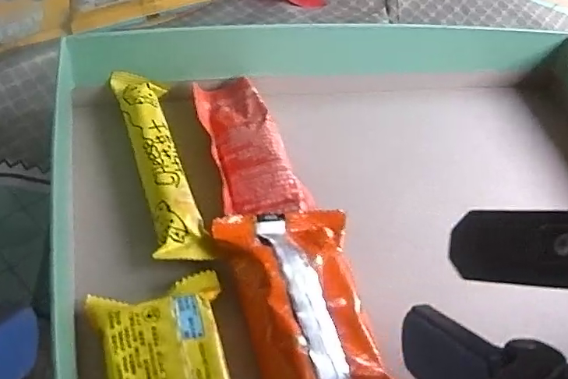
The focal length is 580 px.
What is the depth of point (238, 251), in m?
0.279
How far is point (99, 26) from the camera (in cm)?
41.9
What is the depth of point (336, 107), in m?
0.383
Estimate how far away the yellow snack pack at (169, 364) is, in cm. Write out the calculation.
Actual size ≈ 5.1 cm
Endpoints: (109, 376), (224, 355)
Apparent size = √((224 - 109)² + (376 - 355)²) = 117 px
Depth = focal length · actual size / apparent size = 580 · 5.1 / 117 = 25.3 cm
